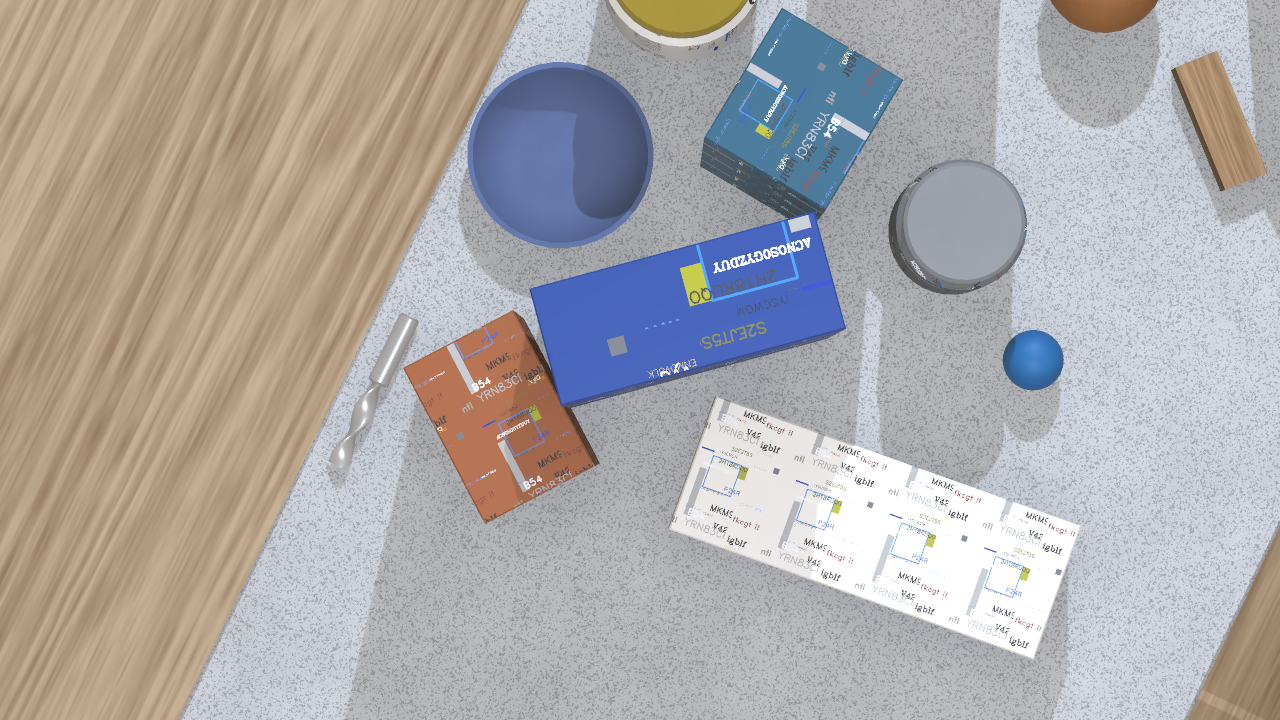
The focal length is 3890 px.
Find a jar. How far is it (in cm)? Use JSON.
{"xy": [957, 227], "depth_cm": 206.8}
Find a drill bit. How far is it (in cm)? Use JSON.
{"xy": [379, 379], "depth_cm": 215.5}
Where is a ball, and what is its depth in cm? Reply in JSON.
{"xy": [1033, 360], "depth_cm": 213.1}
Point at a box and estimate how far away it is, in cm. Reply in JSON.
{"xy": [688, 310], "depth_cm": 194.2}
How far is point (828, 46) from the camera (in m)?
1.954
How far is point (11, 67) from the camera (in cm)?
289.5
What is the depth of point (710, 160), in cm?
207.9
